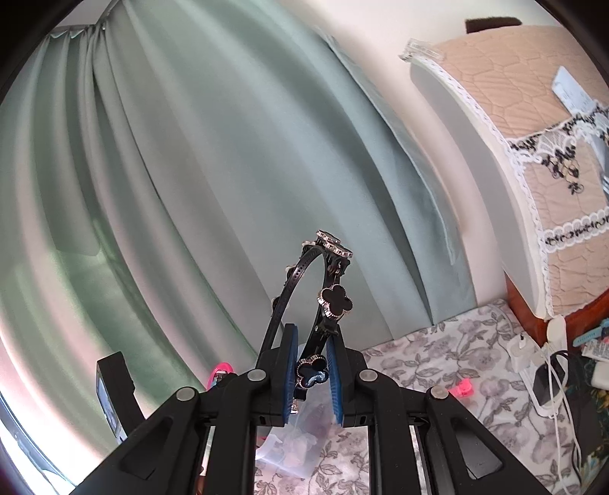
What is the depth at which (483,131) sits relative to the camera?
0.22m

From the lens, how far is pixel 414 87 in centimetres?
34.2

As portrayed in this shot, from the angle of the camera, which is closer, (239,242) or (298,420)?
(298,420)

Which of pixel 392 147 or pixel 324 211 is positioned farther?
pixel 324 211

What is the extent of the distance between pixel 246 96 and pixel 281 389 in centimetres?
54.8

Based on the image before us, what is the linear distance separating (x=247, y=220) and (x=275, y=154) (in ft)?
0.51

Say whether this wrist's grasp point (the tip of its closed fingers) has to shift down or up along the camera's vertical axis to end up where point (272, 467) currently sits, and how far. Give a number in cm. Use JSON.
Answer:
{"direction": "down", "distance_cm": 36.5}

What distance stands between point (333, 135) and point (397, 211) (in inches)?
7.50

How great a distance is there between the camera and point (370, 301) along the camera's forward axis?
0.55 metres

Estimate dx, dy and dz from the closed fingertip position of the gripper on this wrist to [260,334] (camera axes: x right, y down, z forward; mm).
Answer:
(-132, 145, 495)

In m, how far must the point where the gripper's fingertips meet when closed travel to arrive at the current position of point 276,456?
0.35

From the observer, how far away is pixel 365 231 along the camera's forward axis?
44.6 cm

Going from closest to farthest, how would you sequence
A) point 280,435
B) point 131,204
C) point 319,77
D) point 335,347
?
point 335,347 < point 280,435 < point 319,77 < point 131,204

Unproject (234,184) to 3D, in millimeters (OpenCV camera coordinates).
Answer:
(-162, -187, 476)

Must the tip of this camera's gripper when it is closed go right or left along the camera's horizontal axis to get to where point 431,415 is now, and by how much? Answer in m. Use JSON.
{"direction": "right", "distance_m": 0.037}

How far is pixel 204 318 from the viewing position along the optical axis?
538 mm

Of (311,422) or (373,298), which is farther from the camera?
(373,298)

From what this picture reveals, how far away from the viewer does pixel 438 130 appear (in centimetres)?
36.6

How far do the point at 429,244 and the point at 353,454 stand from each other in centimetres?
45.2

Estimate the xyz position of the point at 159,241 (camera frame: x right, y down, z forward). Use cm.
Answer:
(-36.8, -6.7, 49.7)

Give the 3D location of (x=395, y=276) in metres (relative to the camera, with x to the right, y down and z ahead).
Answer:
(0.187, 0.016, 0.479)

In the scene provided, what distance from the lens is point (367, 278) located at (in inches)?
19.74

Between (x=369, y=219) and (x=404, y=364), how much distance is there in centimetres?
35.0

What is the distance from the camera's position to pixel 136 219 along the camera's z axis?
0.46 m

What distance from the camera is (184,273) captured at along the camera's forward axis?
1.722 feet

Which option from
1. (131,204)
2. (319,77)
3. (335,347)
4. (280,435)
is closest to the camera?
(335,347)
